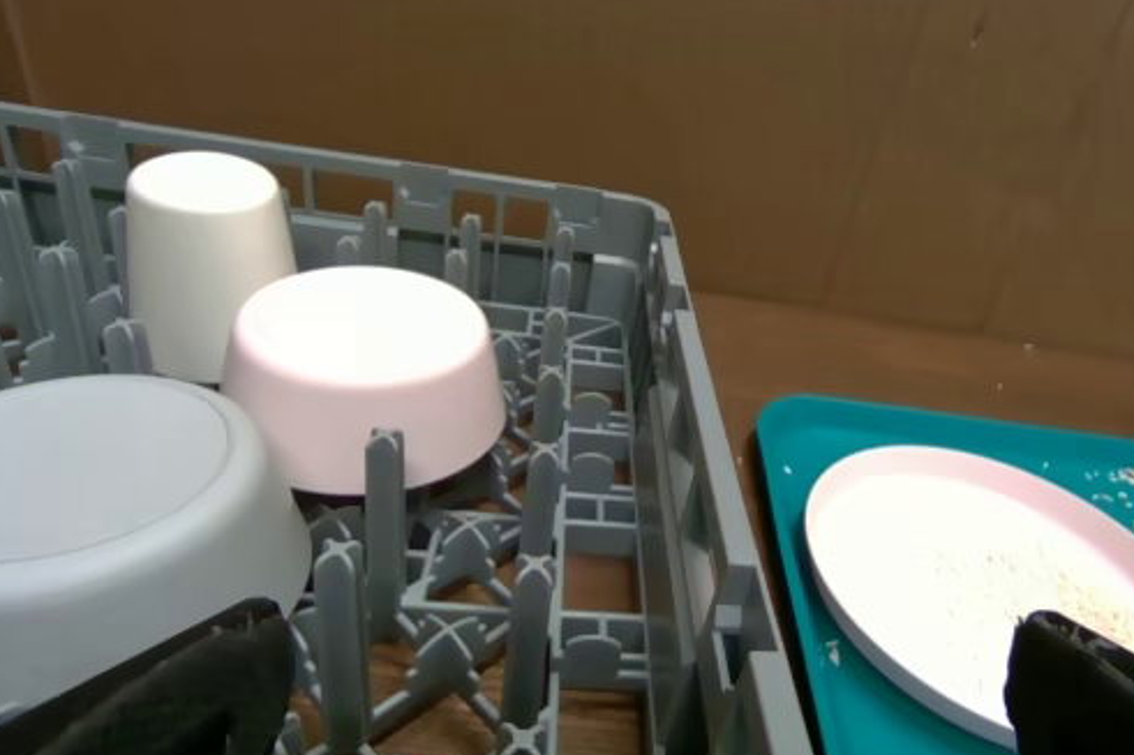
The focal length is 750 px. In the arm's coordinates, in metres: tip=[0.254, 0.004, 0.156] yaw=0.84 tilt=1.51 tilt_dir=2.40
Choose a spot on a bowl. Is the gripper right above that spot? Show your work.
Bowl: at (361, 359)
Spot straight below the gripper: below the picture
Error right in the picture ≈ -0.096 m
Error up in the picture ≈ 0.180 m
Picture right, in the arm's axes = (cos(yaw), sin(yaw)) = (cos(0.84), sin(0.84)) = (0.667, 0.745)
Picture up, in the arm's axes = (-sin(yaw), cos(yaw)) = (-0.745, 0.667)
Move = error right * picture right + error up * picture up = -0.096 * (0.667, 0.745) + 0.180 * (-0.745, 0.667) = (-0.198, 0.049) m
Goal = tip + move = (0.254, 0.004) + (-0.198, 0.049) = (0.056, 0.053) m
Length of the move = sqrt((-0.198)^2 + 0.049^2) = 0.204 m
Lined up (within 0.02 m)? 0.204 >= 0.02, so no
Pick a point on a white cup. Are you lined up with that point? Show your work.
White cup: at (206, 215)
Spot straight below the gripper: below the picture
Error right in the picture ≈ -0.172 m
Error up in the picture ≈ 0.227 m
Picture right, in the arm's axes = (cos(yaw), sin(yaw)) = (cos(0.84), sin(0.84)) = (0.667, 0.745)
Picture up, in the arm's axes = (-sin(yaw), cos(yaw)) = (-0.745, 0.667)
Move = error right * picture right + error up * picture up = -0.172 * (0.667, 0.745) + 0.227 * (-0.745, 0.667) = (-0.284, 0.023) m
Goal = tip + move = (0.254, 0.004) + (-0.284, 0.023) = (-0.030, 0.027) m
Length of the move = sqrt((-0.284)^2 + 0.023^2) = 0.285 m
Lined up (within 0.02 m)? 0.285 >= 0.02, so no
